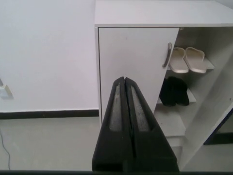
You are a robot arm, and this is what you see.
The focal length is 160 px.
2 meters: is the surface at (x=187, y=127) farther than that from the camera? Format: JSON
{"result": false}
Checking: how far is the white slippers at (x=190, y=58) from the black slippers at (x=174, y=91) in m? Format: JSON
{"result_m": 0.223}
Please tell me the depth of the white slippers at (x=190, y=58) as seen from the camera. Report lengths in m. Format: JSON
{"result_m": 0.732}
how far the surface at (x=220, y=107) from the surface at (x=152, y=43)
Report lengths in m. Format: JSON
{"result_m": 0.477}
